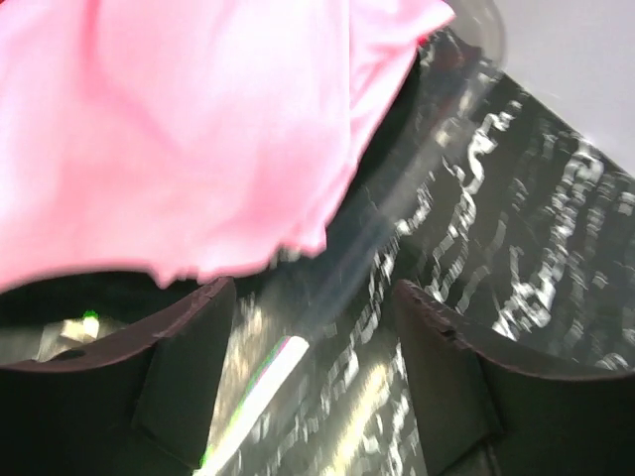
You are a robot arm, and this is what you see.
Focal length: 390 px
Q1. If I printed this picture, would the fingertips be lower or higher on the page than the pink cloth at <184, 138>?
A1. Lower.

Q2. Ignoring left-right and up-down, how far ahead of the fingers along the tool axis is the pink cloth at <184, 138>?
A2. ~9.8 cm.

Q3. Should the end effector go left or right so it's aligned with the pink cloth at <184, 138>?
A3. Left.

